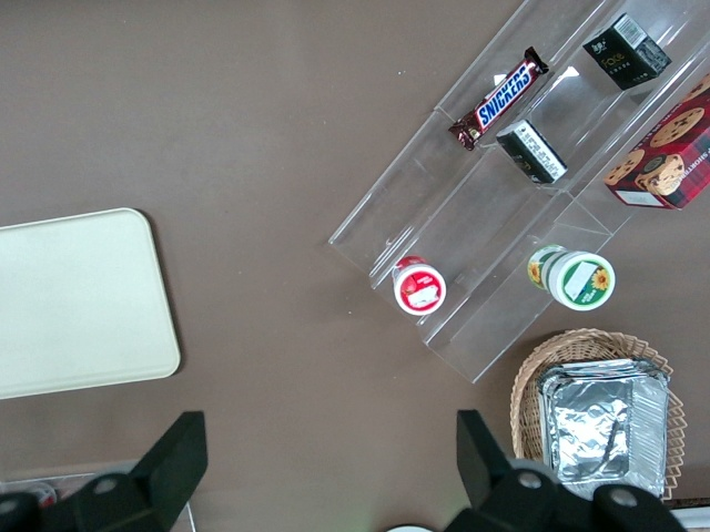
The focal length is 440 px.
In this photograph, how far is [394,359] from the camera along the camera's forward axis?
649mm

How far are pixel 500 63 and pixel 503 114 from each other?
0.259ft

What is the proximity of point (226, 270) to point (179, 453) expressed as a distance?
530 mm

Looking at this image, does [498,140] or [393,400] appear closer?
[498,140]

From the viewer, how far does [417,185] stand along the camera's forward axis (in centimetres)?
60.3

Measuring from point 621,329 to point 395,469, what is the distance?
0.39 m

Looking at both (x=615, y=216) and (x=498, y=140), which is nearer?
(x=498, y=140)

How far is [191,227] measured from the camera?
0.62 m

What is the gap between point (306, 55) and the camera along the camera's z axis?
57.3 cm

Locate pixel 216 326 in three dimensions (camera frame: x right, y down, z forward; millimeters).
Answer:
(-212, 94, 645)

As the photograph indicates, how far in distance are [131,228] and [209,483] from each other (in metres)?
0.41

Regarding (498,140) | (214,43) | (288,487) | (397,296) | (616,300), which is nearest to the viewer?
(397,296)

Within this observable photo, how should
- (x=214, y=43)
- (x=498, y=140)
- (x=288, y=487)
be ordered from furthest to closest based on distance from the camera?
(x=288, y=487), (x=214, y=43), (x=498, y=140)

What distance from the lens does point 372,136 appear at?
592 millimetres

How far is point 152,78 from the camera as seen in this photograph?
1.915ft

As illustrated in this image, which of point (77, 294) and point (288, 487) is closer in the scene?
point (77, 294)

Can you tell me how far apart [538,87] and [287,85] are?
0.32m

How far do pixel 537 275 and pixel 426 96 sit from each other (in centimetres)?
28.6

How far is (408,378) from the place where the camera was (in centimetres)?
65.4

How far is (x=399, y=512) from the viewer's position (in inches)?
27.37

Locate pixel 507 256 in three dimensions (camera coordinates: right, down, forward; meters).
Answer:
(0.200, -0.008, 0.605)

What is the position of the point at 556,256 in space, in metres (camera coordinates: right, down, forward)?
(0.179, -0.006, 0.407)

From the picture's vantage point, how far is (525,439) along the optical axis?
634mm
